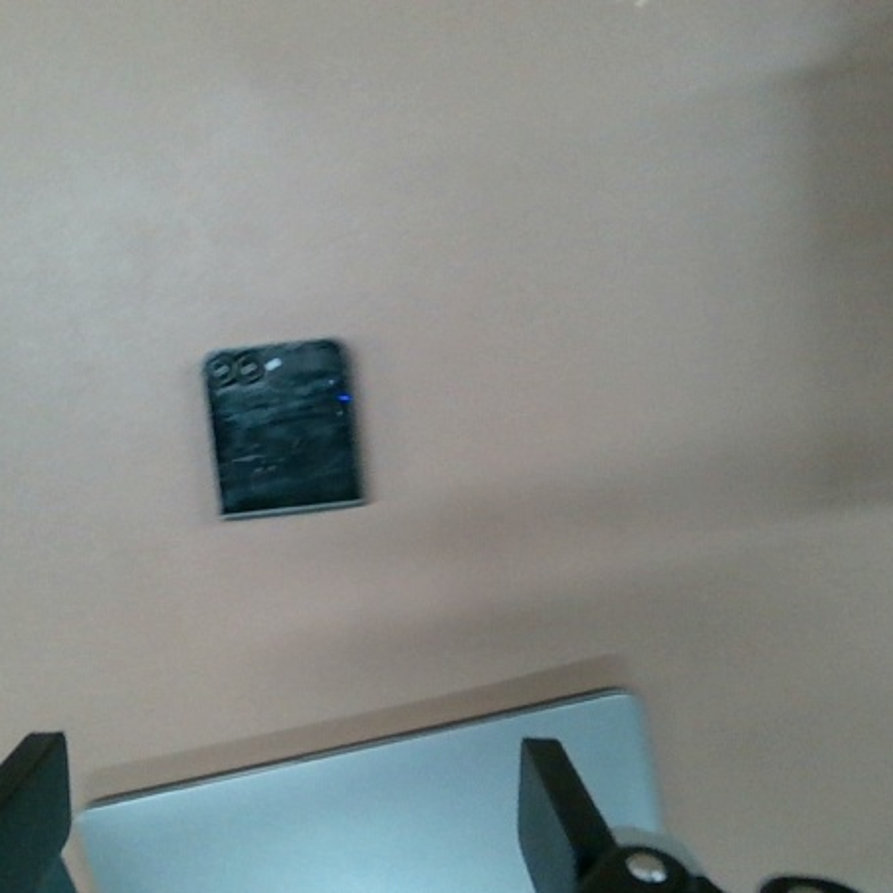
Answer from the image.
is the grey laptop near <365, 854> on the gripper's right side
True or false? True.
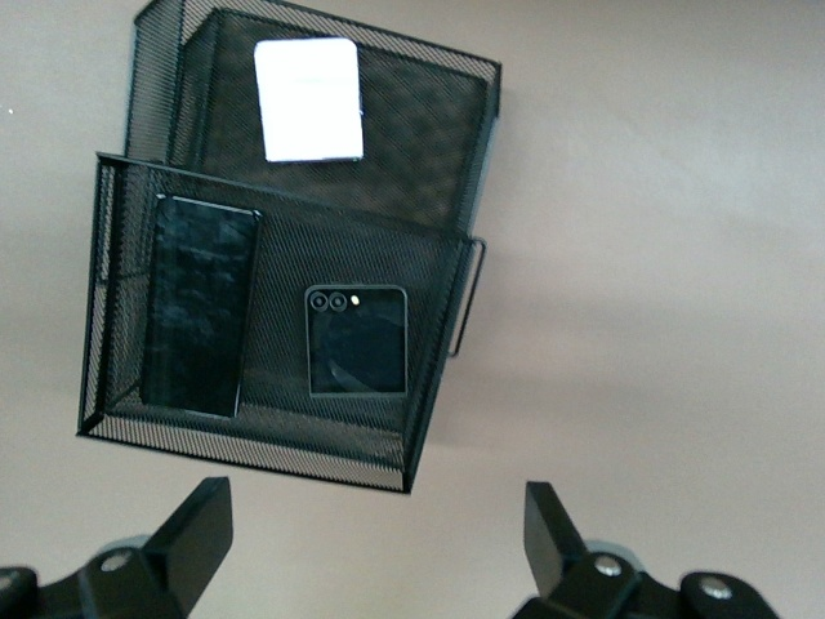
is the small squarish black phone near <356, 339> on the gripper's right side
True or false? False.
